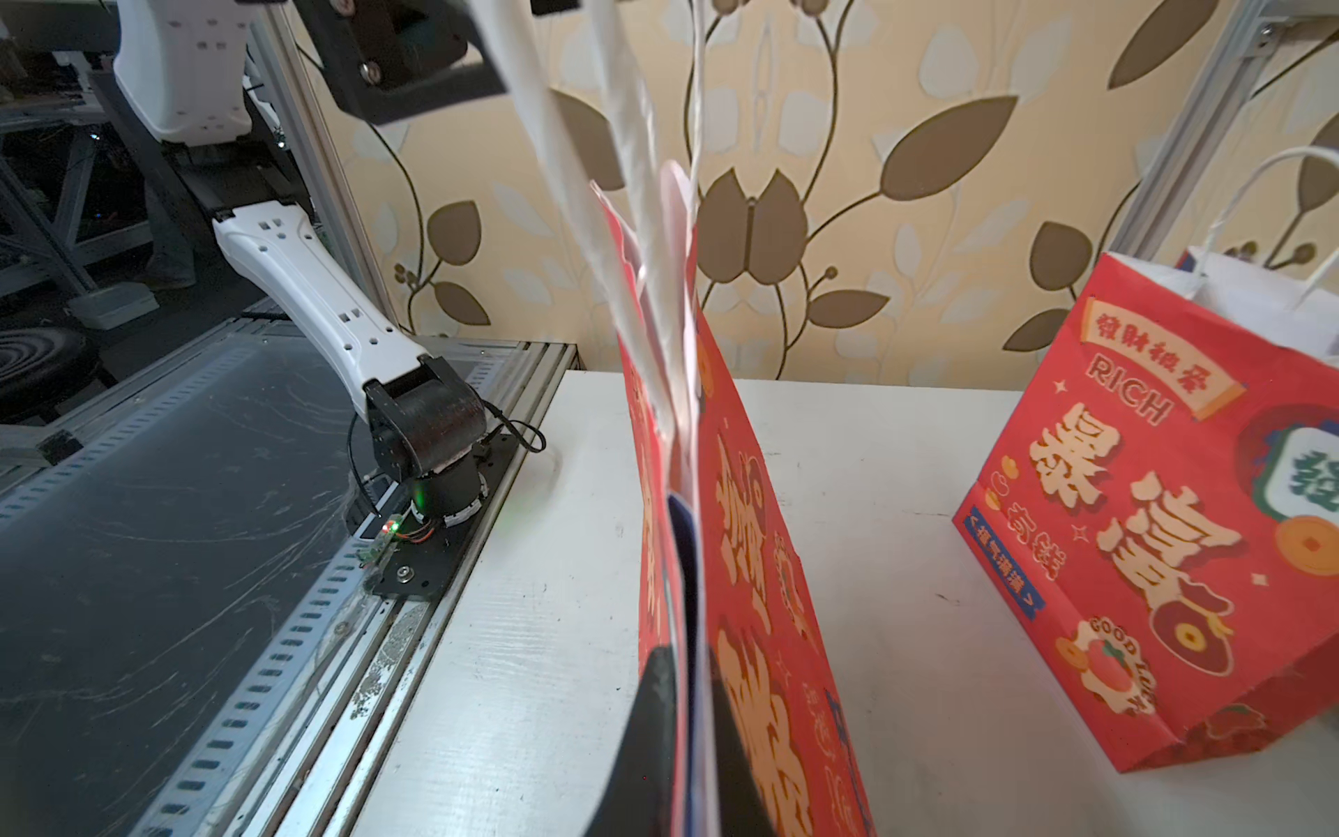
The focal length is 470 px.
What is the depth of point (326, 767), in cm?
31.5
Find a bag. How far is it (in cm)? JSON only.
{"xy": [1146, 518], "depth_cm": 29.3}
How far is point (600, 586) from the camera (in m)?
0.42
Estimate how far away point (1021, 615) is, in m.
0.39
